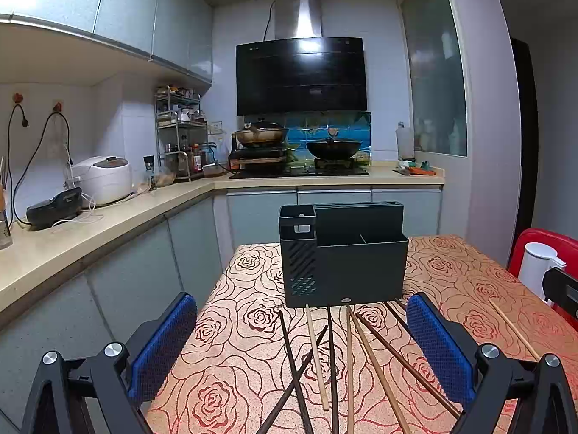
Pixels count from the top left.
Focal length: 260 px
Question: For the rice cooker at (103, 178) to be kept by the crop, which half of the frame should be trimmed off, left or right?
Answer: right

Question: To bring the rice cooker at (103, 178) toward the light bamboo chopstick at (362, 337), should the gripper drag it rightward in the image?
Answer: yes

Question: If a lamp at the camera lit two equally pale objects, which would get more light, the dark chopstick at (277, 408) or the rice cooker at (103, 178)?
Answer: the dark chopstick

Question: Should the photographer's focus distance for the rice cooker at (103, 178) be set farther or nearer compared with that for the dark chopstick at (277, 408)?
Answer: farther

